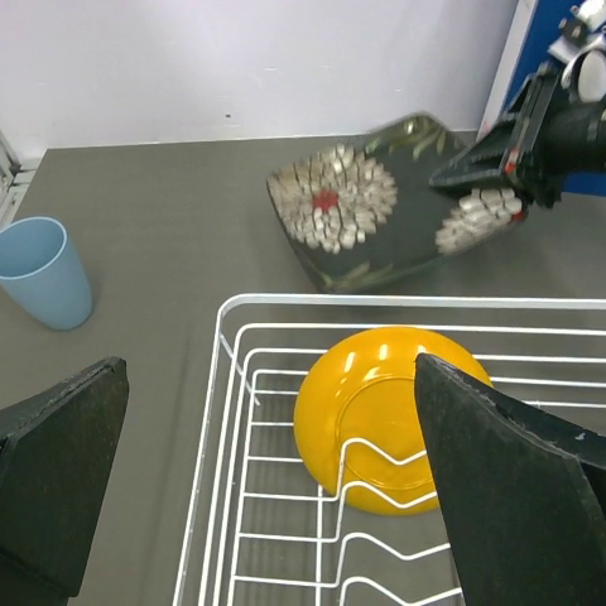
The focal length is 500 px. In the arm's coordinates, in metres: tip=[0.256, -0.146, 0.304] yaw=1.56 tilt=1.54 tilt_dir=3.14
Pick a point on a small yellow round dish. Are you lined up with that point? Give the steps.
Small yellow round dish: pixel (355, 394)
Going straight down, the gripper lands at: (289, 561)
Offset right in the image ≈ 0.051 m
Offset up in the image ≈ 0.092 m
Image right, in the arm's axes = (cos(yaw), sin(yaw)) = (cos(1.56), sin(1.56)) = (0.011, 1.000)
Image up, in the arm's axes = (-sin(yaw), cos(yaw)) = (-1.000, 0.011)
Move = offset right · image right + offset up · image up = 0.051 · (0.011, 1.000) + 0.092 · (-1.000, 0.011) = (-0.091, 0.052) m
Goal = tip + move = (0.256, -0.146) + (-0.091, 0.052) = (0.165, -0.094) m
Length of the move = √((-0.091)² + 0.052²) = 0.105 m
Lined up (within 0.02 m)? 0.105 ≥ 0.02, so no
